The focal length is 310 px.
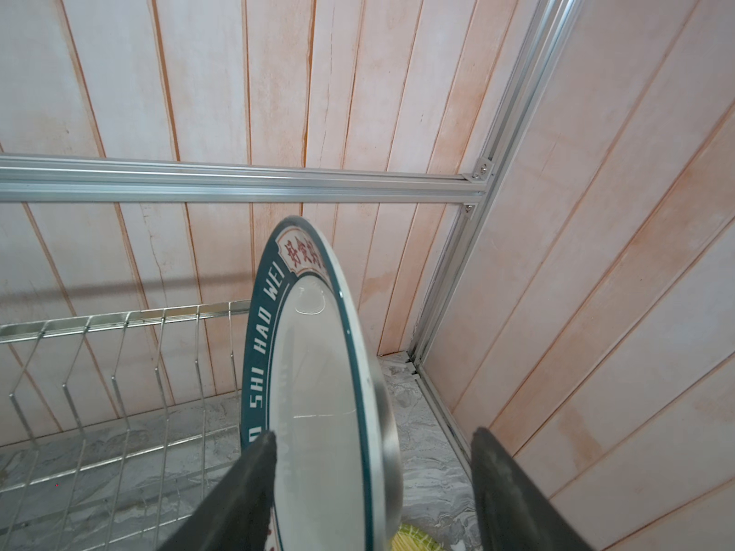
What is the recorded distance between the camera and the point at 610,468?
38.7 centimetres

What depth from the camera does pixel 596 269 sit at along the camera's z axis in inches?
14.85

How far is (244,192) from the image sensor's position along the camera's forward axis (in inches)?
13.85

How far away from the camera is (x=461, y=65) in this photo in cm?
39.0

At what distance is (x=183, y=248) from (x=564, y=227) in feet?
1.648

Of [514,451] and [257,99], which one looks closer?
[257,99]

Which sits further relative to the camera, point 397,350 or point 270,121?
point 397,350

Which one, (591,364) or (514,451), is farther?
(514,451)

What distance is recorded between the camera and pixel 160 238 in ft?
1.262

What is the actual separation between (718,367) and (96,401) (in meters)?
0.775

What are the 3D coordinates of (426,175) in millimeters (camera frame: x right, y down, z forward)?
(88, -139, 454)

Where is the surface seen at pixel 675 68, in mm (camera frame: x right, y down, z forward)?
(304, -191, 296)

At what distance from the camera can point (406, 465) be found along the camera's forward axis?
0.513 meters

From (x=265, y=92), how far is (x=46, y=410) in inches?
20.50

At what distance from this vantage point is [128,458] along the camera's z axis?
17.80 inches

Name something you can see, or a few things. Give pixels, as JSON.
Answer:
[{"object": "dish rack", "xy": [110, 320]}, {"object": "teal-rimmed plate", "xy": [321, 405]}]

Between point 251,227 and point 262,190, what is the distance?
7.8 cm

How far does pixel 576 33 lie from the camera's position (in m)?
0.367
